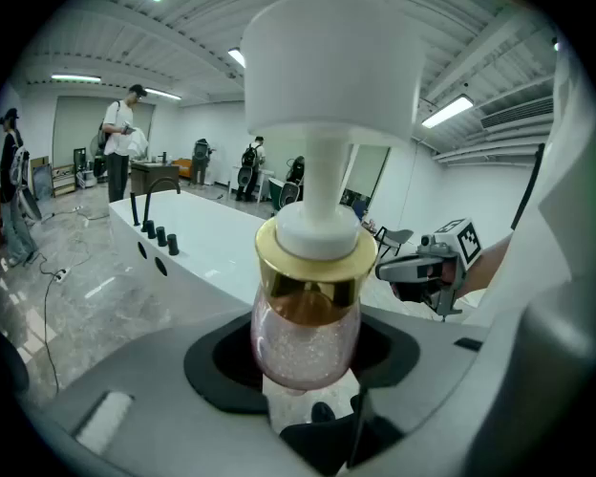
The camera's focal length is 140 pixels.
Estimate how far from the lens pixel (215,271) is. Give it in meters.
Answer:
The camera is 0.532 meters from pixel (215,271).
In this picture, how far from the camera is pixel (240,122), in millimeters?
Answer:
It's 3322 millimeters away.
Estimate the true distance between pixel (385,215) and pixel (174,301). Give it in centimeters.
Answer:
Estimated: 408.9 centimeters.
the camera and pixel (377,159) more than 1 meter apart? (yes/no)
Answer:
Yes
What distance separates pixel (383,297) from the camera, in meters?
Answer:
Roughly 1.617 meters.
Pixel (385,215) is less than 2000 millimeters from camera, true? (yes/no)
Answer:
No
